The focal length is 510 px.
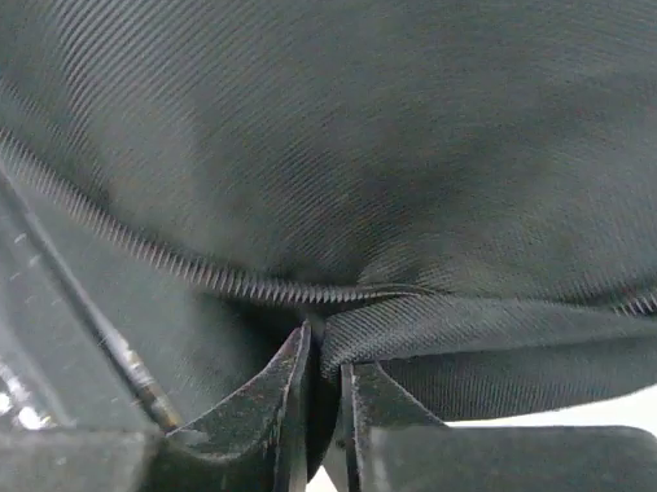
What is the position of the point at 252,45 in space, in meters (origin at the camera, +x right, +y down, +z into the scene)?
(-0.018, -0.047, 0.122)

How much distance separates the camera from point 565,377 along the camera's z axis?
148mm

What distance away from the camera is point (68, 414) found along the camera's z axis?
10.96 inches

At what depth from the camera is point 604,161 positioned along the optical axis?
133mm

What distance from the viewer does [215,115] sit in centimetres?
12.6

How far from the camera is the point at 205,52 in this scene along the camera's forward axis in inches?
4.77

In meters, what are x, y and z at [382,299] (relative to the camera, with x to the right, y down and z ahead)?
(0.015, 0.015, 0.138)

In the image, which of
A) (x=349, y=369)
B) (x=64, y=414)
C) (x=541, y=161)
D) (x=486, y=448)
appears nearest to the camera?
(x=486, y=448)

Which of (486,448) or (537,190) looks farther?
(537,190)

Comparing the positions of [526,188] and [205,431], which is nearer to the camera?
[205,431]

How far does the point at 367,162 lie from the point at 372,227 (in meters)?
0.018

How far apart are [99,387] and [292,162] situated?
0.663 ft

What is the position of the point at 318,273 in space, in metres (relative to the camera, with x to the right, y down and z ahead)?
(-0.003, 0.008, 0.144)

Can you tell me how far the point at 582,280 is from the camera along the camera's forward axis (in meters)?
0.136

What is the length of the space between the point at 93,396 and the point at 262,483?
23.8cm

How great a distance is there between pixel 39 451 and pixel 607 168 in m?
0.141

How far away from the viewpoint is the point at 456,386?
0.146 metres

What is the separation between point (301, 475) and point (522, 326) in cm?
6.9

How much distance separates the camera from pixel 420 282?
143mm

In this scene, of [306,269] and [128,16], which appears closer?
[128,16]

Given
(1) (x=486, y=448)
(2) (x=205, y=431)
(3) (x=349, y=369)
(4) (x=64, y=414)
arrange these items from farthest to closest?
(4) (x=64, y=414) → (3) (x=349, y=369) → (2) (x=205, y=431) → (1) (x=486, y=448)

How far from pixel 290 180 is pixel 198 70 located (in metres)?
0.034

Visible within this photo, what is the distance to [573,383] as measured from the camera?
5.84 inches
